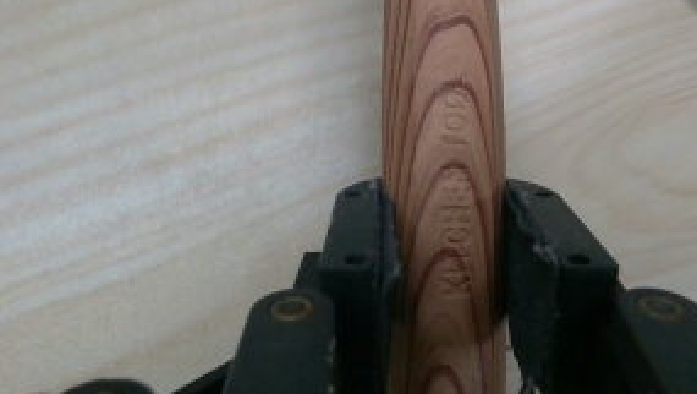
Q: Give the depth of the spot at pixel x=353, y=179 relative to the camera.
A: About 133 mm.
Q: wooden utensil handle visible?
A: Yes.
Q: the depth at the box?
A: No box visible.
